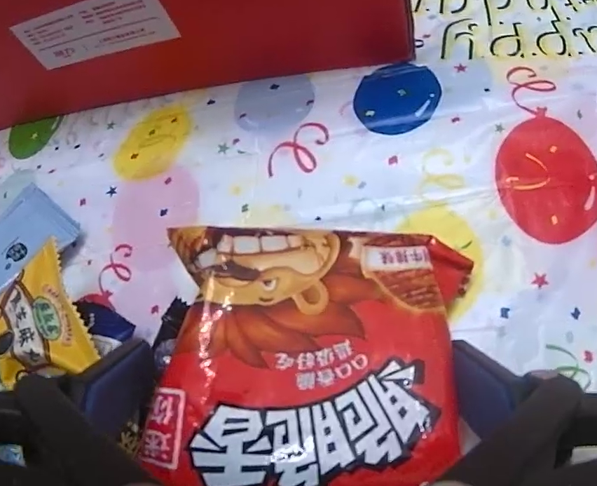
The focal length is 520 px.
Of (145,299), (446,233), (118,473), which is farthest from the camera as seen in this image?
(145,299)

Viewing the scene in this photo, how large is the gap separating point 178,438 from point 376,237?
0.081 metres

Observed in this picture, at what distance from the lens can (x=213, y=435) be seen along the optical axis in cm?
13.0

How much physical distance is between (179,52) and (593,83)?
0.185 metres

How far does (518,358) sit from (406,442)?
5.3 centimetres

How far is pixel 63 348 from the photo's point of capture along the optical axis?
0.163 metres

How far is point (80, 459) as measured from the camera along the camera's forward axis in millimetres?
64

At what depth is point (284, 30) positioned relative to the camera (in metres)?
0.210

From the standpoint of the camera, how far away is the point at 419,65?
219 millimetres

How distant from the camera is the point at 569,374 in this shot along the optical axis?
149mm

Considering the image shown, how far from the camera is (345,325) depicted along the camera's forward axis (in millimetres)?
142

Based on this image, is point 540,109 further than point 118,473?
Yes

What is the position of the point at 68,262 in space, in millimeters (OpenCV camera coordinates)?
(-105, 10, 223)

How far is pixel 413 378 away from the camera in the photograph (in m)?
0.136

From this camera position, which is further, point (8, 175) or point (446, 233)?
point (8, 175)

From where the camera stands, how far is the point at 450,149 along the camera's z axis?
0.642 ft

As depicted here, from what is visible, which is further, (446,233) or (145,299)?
(145,299)

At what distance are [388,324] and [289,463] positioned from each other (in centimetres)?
4.7

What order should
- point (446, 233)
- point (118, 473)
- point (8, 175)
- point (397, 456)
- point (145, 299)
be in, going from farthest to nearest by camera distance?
point (8, 175) → point (145, 299) → point (446, 233) → point (397, 456) → point (118, 473)

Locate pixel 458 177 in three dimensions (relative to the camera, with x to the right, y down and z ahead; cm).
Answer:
(6.1, -2.5, 19.0)

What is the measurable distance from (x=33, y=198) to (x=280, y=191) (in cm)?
13.0

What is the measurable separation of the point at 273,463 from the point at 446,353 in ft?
0.184

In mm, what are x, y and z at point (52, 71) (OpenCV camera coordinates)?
(-127, -87, 237)
